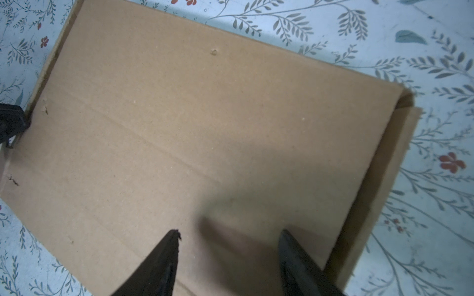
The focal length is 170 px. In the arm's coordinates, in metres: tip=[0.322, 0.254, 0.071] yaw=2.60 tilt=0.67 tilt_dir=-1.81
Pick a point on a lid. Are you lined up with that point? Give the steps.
Lid: at (205, 128)
Where the gripper would land if lowered vertically: (229, 234)
Gap right in the image ≈ -0.017 m
Gap up in the image ≈ 0.063 m
Image right, in the arm's axes = (cos(yaw), sin(yaw)) = (cos(2.60), sin(2.60)) = (-0.857, 0.516)
Image up, in the arm's axes = (-sin(yaw), cos(yaw)) = (-0.516, -0.857)
Move = gap right · image right + gap up · image up = -0.017 · (-0.857, 0.516) + 0.063 · (-0.516, -0.857) = (-0.018, -0.063) m
Target = tip + move = (0.322, 0.254) + (-0.018, -0.063) = (0.304, 0.191) m
Distance to move = √((-0.018)² + (-0.063)²) = 0.066 m
Lined up (within 0.02 m)? 0.066 ≥ 0.02, so no
